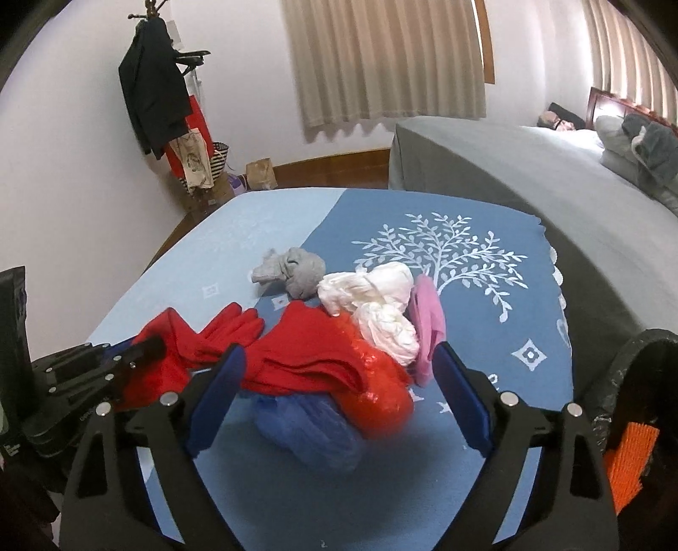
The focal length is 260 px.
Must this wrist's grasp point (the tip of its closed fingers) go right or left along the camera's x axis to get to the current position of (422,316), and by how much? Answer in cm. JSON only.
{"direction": "right", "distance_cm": 5.6}

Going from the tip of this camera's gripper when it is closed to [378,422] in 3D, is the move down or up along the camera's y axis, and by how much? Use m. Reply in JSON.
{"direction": "down", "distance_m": 0.040}

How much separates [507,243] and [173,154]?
1438mm

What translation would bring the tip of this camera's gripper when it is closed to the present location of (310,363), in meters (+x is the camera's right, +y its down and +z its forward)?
(-0.017, 0.009, 0.003)

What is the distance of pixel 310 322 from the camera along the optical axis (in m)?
0.152

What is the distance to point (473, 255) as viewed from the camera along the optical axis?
27.2cm

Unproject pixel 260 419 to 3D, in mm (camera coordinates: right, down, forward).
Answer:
(-53, 93, 146)

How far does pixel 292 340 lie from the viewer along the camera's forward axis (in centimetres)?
14.5

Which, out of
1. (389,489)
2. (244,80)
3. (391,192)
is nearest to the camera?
(389,489)

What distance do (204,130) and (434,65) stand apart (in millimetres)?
1723

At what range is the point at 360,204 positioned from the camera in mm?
395

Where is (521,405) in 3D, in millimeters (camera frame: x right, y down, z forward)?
(59, 41, 61)

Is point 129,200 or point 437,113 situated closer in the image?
point 129,200

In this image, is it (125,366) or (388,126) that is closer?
(125,366)

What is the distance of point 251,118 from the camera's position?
1.686 meters

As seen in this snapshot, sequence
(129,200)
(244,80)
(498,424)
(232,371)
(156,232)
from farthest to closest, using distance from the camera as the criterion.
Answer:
(244,80)
(156,232)
(129,200)
(232,371)
(498,424)

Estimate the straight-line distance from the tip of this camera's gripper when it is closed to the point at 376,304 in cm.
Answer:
5.3

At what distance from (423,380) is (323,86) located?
2024 mm

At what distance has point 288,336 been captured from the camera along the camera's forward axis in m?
0.148

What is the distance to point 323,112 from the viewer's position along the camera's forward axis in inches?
66.54

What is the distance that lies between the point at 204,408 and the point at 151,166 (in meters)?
1.644

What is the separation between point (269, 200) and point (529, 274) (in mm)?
442

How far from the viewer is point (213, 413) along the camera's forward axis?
74 mm

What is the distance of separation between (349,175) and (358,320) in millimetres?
2042

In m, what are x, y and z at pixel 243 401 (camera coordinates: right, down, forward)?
(-0.078, 0.099, 0.181)

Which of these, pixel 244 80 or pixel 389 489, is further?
pixel 244 80

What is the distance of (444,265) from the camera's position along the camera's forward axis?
266 millimetres
